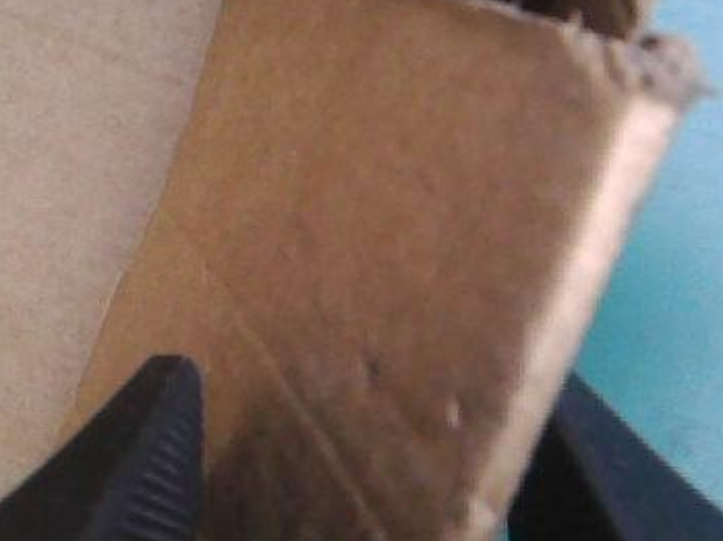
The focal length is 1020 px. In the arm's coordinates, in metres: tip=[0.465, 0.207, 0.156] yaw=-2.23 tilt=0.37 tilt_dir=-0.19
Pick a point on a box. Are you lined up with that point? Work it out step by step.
Box: at (119, 40)
Going straight down, the gripper lands at: (355, 432)
Gap right in the image: about -0.054 m
Gap up in the image: about 0.052 m
Image right, in the arm's axes = (cos(yaw), sin(yaw)) = (cos(-2.23), sin(-2.23)) = (-0.612, -0.790)
Image up, in the arm's axes = (-sin(yaw), cos(yaw)) = (0.790, -0.612)
Move = gap right * image right + gap up * image up = -0.054 * (-0.612, -0.790) + 0.052 * (0.790, -0.612) = (0.074, 0.011) m
New position = tip + move = (0.465, 0.207) + (0.074, 0.011) = (0.539, 0.218) m
Distance to move = sqrt(0.074^2 + 0.011^2) = 0.075 m
Lined up (within 0.02 m)? 0.075 >= 0.02, so no
